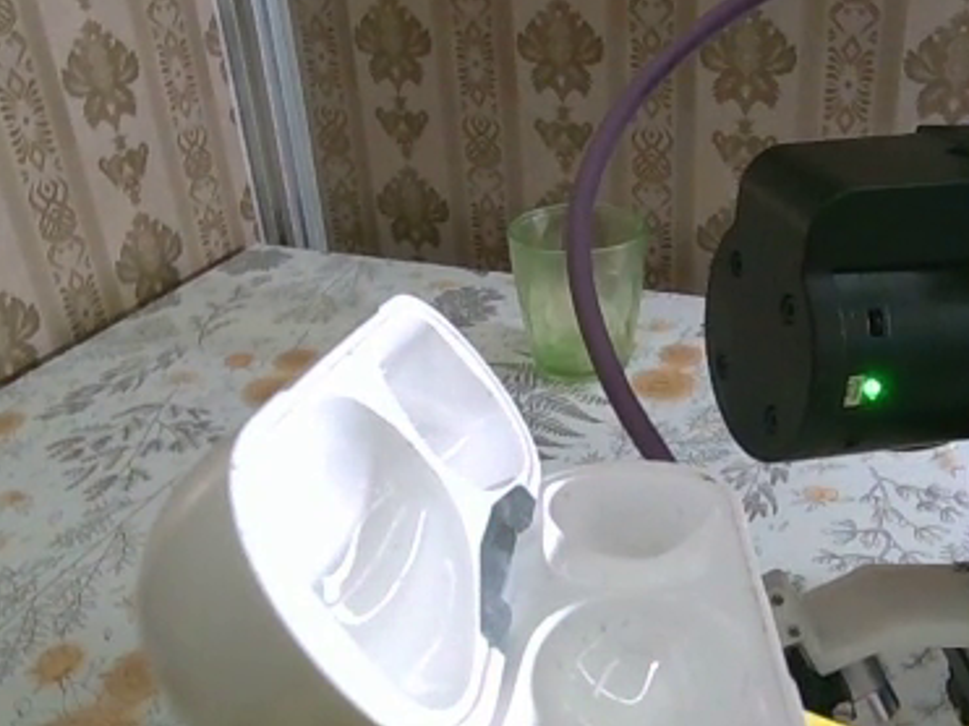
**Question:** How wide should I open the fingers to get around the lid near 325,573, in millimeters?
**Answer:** Maybe 23 millimeters.

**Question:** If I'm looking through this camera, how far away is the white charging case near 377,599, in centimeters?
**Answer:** That's 6.3 centimeters.

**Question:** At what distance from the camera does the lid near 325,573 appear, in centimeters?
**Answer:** Close to 6.0 centimeters.

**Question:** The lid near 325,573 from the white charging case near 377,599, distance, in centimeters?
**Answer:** About 0.5 centimeters apart.

